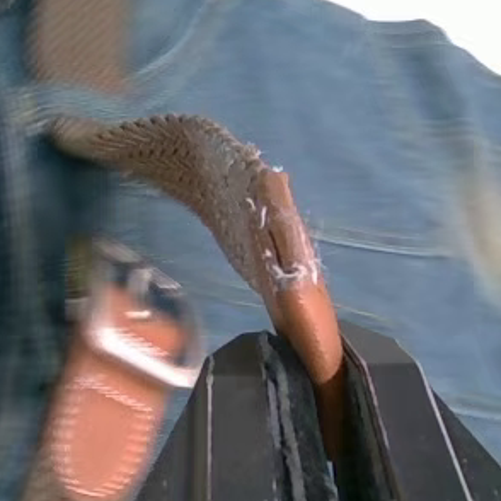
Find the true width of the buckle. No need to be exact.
Around 4 cm across.
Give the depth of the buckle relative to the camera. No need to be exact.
The depth is 19 cm.
